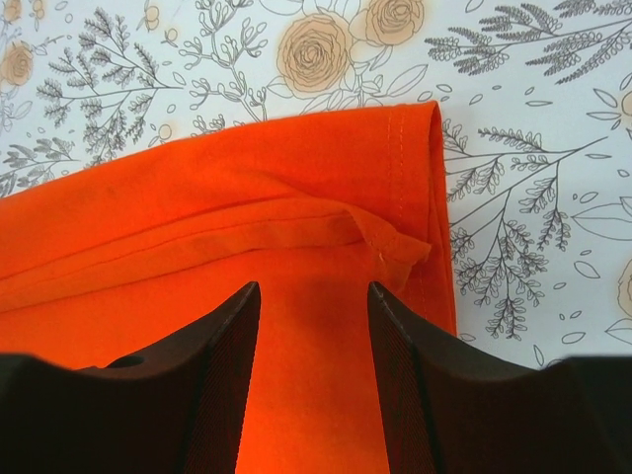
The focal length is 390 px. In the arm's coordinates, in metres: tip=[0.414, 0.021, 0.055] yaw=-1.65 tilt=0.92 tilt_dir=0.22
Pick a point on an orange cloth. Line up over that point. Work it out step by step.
Orange cloth: pixel (123, 249)
Where the gripper would land: (339, 282)
Error right in the picture ≈ -0.123 m
Error up in the picture ≈ 0.013 m
Picture right, in the arm's axes = (cos(yaw), sin(yaw)) = (cos(-1.65), sin(-1.65)) = (-0.079, -0.997)
Picture up, in the arm's axes = (-sin(yaw), cos(yaw)) = (0.997, -0.079)
Move = error right × picture right + error up × picture up = -0.123 × (-0.079, -0.997) + 0.013 × (0.997, -0.079) = (0.023, 0.122) m
New position = tip + move = (0.414, 0.021) + (0.023, 0.122) = (0.437, 0.143) m
Length of the move = √(0.023² + 0.122²) = 0.124 m
Lined up before moving (within 0.02 m)? 0.124 ≥ 0.02, so no
